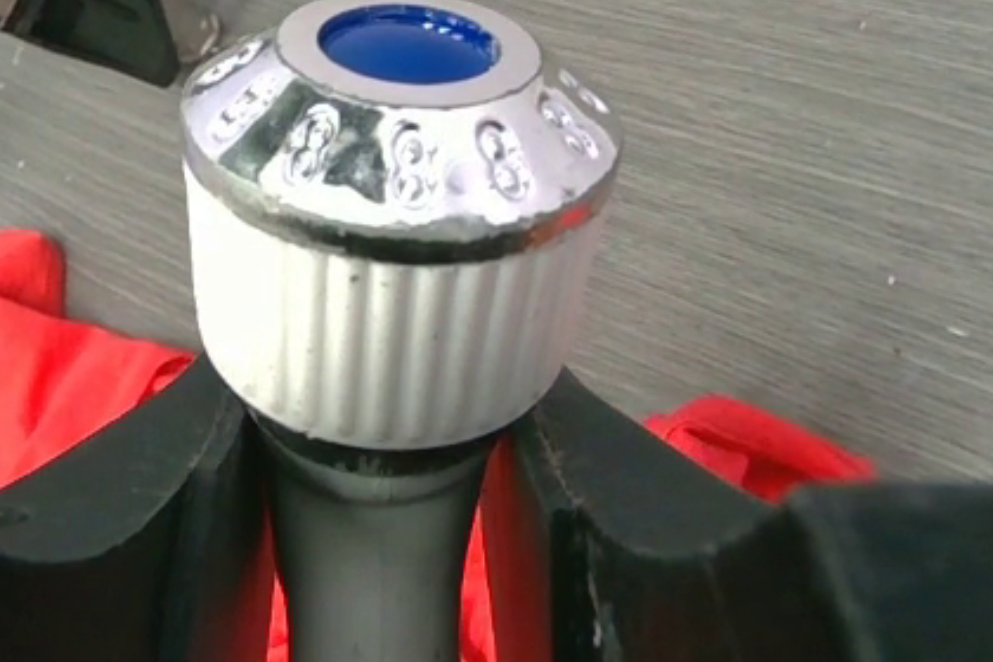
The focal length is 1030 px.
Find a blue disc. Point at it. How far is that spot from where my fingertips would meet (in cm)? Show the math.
Where the fingertips would meet: at (377, 328), depth ≈ 14.9 cm
Blue disc: at (400, 43), depth ≈ 9.5 cm
Ahead = object depth − fingertip depth = 9.5 − 14.9 = -5.4 cm
Right of the fingertips ≈ 0.3 cm
Down from the fingertips ≈ -3.3 cm
Distance = √(ahead² + right² + down²) = √((-5.4)² + 0.3² + (-3.3)²) = 6.3 cm
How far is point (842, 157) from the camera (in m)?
0.306
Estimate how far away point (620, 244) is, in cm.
33.0
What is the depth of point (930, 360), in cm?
27.5
